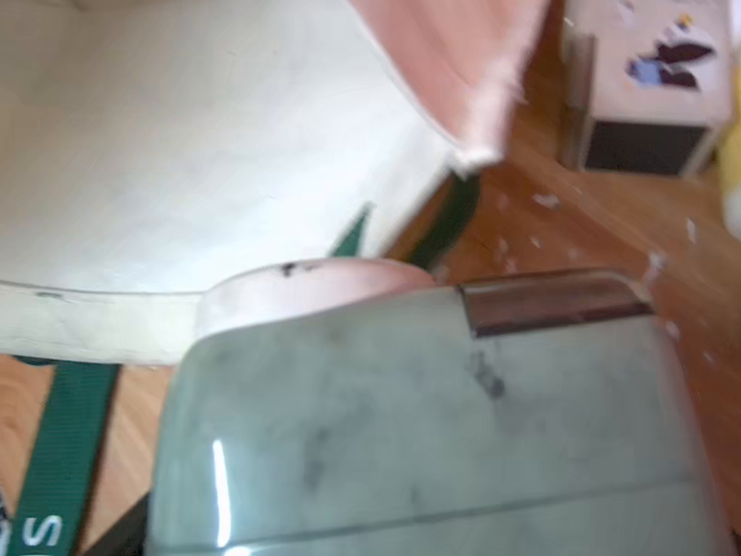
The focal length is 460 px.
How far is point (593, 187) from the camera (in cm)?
21.6
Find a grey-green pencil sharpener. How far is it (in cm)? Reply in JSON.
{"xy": [419, 449], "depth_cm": 6.1}
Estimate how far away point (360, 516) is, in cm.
5.9
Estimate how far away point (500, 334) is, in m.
0.067
